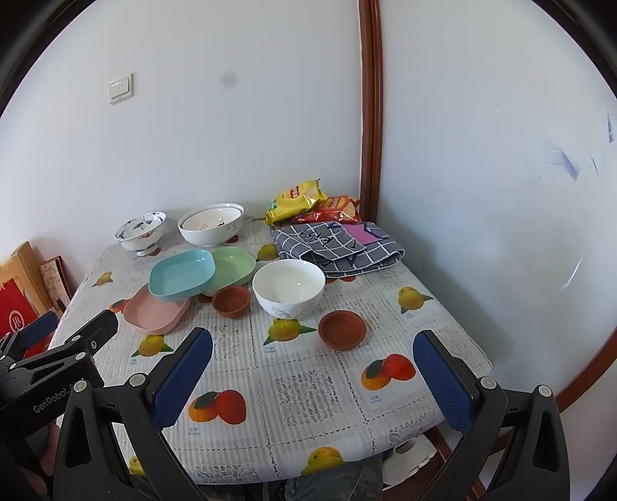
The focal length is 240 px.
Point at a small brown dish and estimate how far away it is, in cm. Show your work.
Location: (341, 327)
Edge pixels: (318, 330), (366, 330)
Apparent size = 366 − 318 = 48 px
Actual size ≈ 7.1 cm
Depth = focal length × actual size / apparent size = 240 × 7.1 / 48 = 35.5 cm
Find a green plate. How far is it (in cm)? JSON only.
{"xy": [234, 263], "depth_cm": 53.3}
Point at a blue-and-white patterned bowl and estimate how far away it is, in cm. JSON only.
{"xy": [142, 242], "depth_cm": 52.6}
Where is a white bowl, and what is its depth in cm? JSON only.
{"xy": [288, 288], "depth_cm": 43.5}
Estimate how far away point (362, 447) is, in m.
0.221
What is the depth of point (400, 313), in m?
0.407
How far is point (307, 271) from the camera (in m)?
0.435
